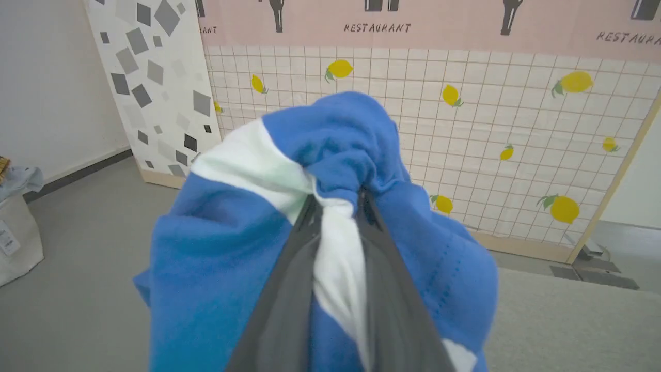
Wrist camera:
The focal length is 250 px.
Query: What's the depth of pixel (148, 115) in this frame? Answer in cm. Leave out the unit.
Result: 103.8
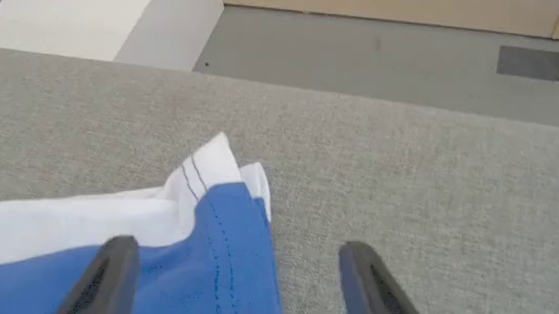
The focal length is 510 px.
Query: What's the depth of pixel (4, 124) in this frame? Answer in cm. Leave out the unit.
Result: 23.2
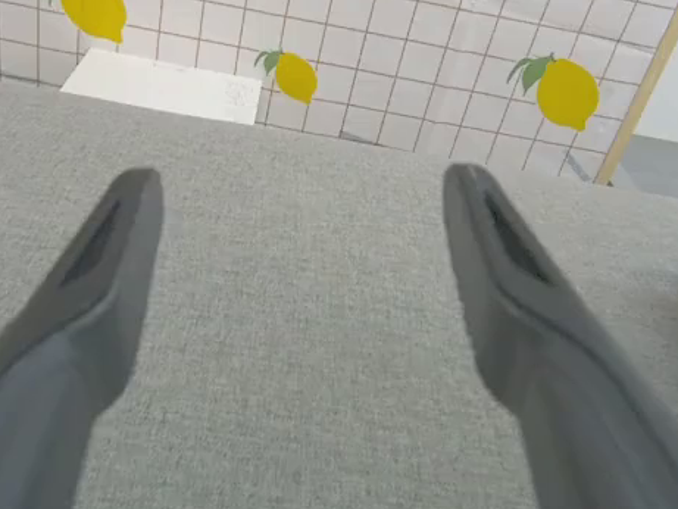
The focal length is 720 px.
Query: What's the depth of pixel (222, 308) in this frame? Answer in cm. Leave out the unit.
Result: 26.4
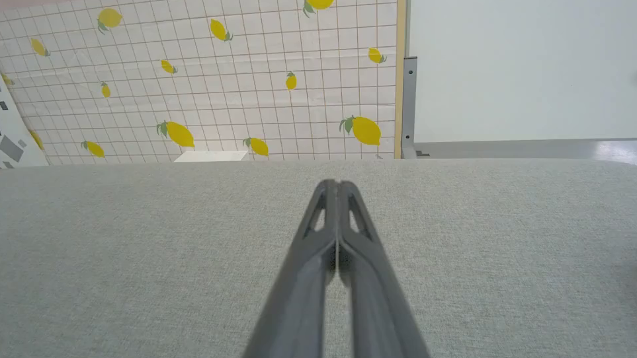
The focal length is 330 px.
Query: What's the depth of pixel (18, 65) in this frame? Answer in cm. Leave out the unit.
Result: 100.1
